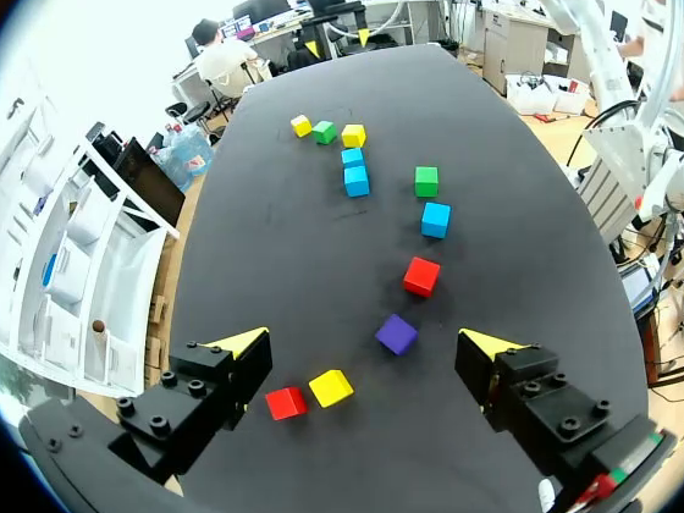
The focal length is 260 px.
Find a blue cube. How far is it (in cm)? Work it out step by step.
Pixel: (436, 215)
Edge pixels: (432, 235), (438, 204)
Apparent size = √((438 − 432)² + (235 − 204)²) = 32 px
Real size ≈ 3.9 cm
Depth = focal length × real size / apparent size = 260 × 3.9 / 32 = 31.7 cm
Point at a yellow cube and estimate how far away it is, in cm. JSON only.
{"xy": [330, 386], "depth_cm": 21.9}
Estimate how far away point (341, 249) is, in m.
0.330
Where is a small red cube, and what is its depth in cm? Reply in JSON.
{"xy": [422, 272], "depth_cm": 26.4}
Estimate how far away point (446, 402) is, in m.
0.214
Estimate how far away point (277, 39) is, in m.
2.176
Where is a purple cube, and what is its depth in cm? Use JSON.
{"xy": [397, 336], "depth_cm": 23.4}
